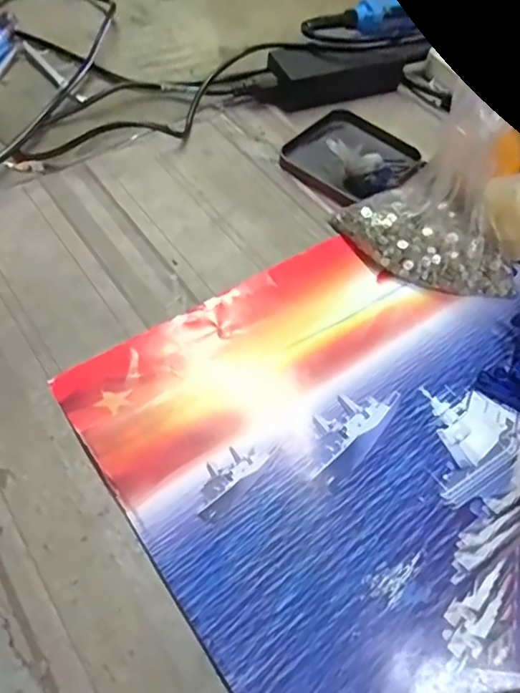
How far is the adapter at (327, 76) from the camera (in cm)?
53.9
